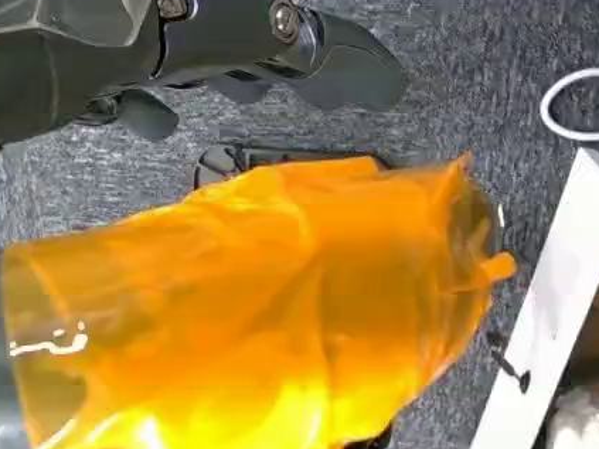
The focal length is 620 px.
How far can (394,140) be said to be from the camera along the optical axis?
0.57 m

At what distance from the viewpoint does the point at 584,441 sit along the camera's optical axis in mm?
513

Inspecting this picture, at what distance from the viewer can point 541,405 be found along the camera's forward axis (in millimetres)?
485

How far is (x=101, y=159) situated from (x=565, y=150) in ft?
1.50

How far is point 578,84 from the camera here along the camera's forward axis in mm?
521

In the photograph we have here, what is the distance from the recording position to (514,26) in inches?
20.49

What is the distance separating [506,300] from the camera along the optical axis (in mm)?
593

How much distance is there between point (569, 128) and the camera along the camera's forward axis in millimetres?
532

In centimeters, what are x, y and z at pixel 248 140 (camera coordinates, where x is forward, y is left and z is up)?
(61.0, 5.2, 8.2)

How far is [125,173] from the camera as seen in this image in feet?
2.16

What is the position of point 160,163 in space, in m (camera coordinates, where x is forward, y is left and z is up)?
(0.645, 0.148, 0.064)

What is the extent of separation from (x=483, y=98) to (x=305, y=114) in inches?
6.18

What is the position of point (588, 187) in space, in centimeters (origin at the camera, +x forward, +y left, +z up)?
(48.5, -21.5, 2.7)

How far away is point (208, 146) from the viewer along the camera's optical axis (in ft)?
2.05
